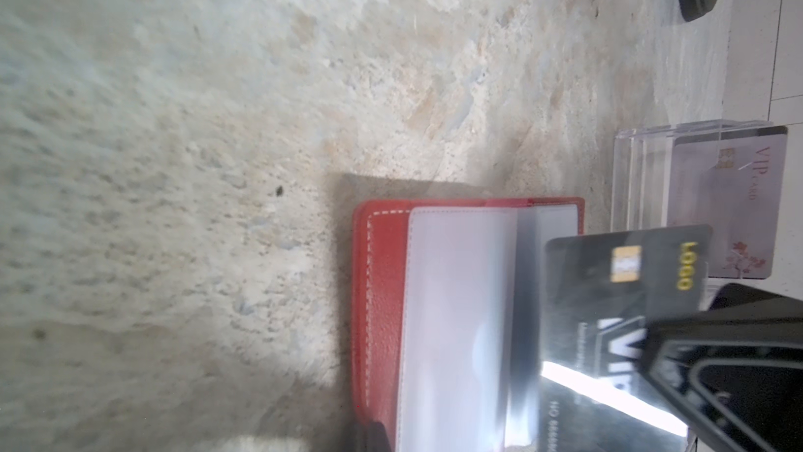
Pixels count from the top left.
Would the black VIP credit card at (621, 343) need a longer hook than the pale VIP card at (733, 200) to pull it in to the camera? no
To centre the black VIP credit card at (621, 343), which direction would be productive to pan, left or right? right
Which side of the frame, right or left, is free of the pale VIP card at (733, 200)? left
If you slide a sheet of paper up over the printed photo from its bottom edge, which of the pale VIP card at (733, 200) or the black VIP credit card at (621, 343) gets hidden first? the black VIP credit card
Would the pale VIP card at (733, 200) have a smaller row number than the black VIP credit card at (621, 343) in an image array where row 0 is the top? yes
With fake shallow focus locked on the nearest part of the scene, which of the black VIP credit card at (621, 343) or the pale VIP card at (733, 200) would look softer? the pale VIP card
